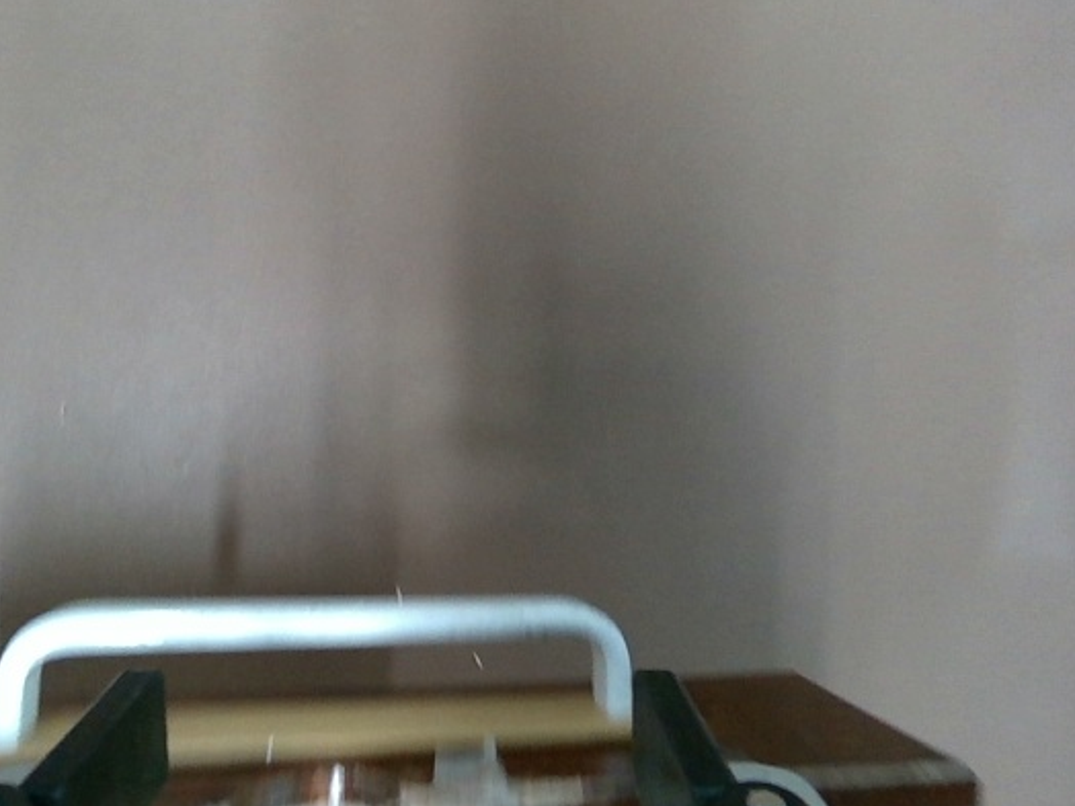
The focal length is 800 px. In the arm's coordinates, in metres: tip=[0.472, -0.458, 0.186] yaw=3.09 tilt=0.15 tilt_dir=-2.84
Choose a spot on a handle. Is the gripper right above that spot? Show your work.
Handle: pixel (152, 636)
Where the gripper would land: (368, 513)
Offset right in the picture ≈ -0.069 m
Offset up in the picture ≈ -0.015 m
Picture right, in the arm's axes = (cos(yaw), sin(yaw)) = (cos(3.09), sin(3.09)) = (-0.999, 0.052)
Picture up, in the arm's axes = (-sin(yaw), cos(yaw)) = (-0.052, -0.999)
Move = offset right × picture right + offset up × picture up = -0.069 × (-0.999, 0.052) + (-0.015) × (-0.052, -0.999) = (0.070, 0.011) m
Target = tip + move = (0.472, -0.458) + (0.070, 0.011) = (0.542, -0.447) m
Distance to move = √(0.070² + 0.011²) = 0.071 m
Lined up (within 0.02 m)? 0.071 ≥ 0.02, so no
